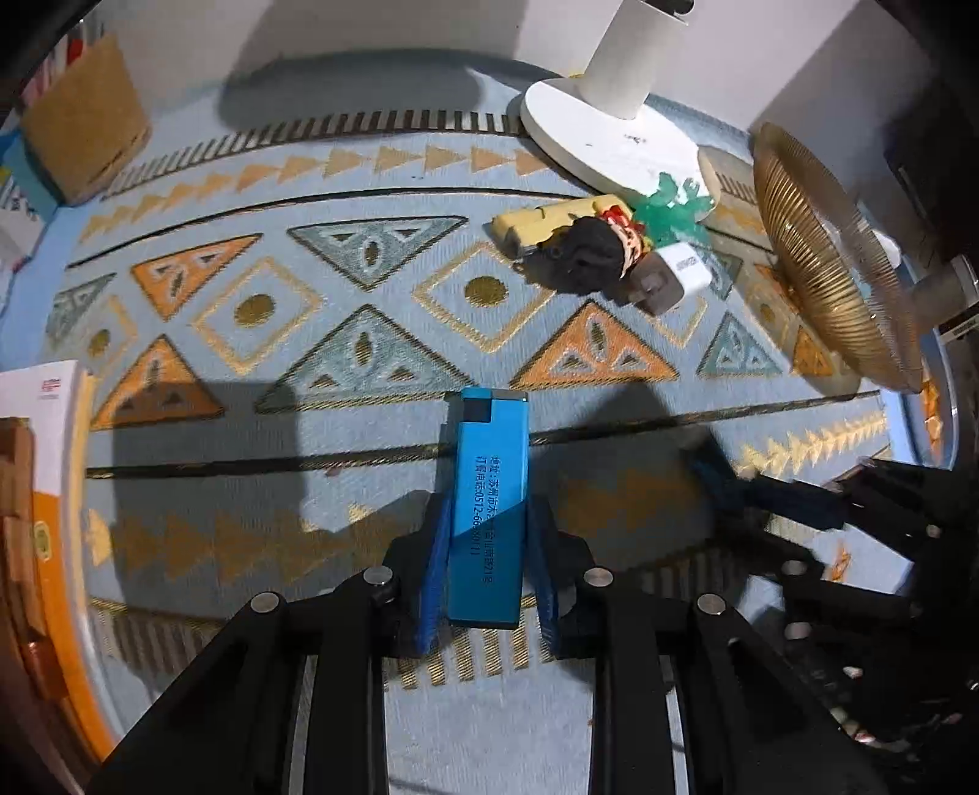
**Question:** how wide would u say the blue case seen at <491, 451> is
(A) 0.040 m (B) 0.022 m
**Answer:** (B)

**Question:** Estimate the distance from the camera to the blue case seen at <491, 451>.
(A) 0.045 m (B) 0.073 m (C) 0.027 m (D) 0.120 m
**Answer:** (D)

